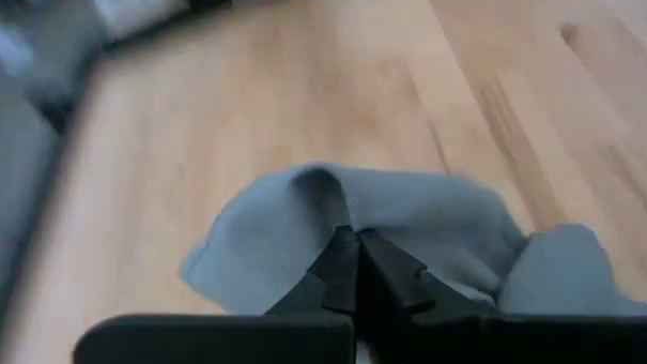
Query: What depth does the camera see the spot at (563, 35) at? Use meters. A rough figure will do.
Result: 0.32 meters
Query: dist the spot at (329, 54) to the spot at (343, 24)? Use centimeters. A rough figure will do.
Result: 5 centimeters
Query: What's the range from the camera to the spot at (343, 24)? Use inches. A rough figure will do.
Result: 17 inches
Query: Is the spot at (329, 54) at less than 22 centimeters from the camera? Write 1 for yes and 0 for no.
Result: 0
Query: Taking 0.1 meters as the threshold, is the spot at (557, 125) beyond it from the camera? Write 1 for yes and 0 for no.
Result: 1
